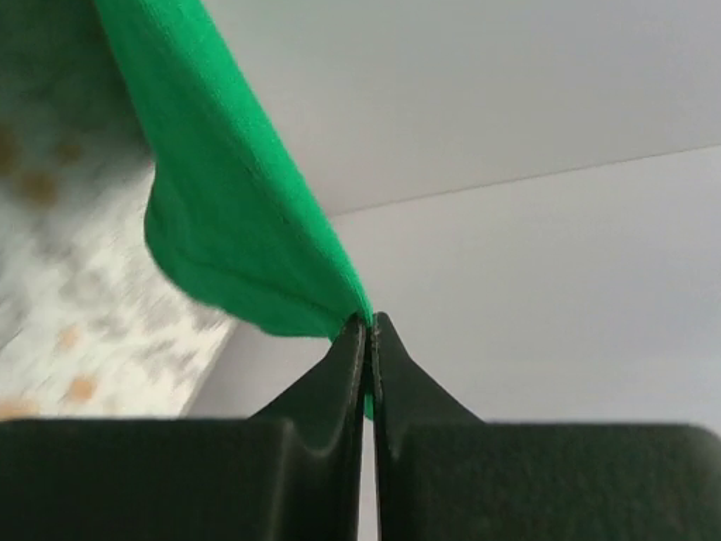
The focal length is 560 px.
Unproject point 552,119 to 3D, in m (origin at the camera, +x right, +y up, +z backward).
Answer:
(0.180, 0.142, -0.507)

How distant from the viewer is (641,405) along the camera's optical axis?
34.6 cm

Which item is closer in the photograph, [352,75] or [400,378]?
[400,378]

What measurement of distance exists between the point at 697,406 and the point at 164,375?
1.278ft

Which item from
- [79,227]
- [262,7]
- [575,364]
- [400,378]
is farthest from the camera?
[262,7]

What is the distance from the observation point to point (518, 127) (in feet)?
1.72

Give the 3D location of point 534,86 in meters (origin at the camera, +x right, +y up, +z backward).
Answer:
(0.158, 0.166, -0.491)

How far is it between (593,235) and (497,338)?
0.419 feet

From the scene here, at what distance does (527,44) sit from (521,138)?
0.308 feet

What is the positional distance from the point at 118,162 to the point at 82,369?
0.17 meters

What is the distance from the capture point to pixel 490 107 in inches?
20.36

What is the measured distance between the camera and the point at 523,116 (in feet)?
1.69

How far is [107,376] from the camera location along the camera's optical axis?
0.42 m

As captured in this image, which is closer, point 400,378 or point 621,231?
point 400,378

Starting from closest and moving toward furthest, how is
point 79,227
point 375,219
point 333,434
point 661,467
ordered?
point 661,467
point 333,434
point 79,227
point 375,219

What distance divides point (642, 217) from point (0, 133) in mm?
489

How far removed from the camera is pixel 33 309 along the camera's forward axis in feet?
1.24

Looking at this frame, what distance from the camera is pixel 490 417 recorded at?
1.261ft

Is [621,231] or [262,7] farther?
[262,7]

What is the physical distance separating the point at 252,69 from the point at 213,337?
0.27 metres

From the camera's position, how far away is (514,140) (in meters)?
0.53

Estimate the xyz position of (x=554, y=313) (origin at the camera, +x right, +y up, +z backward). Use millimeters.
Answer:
(150, -33, -425)

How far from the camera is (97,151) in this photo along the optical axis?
0.43 m
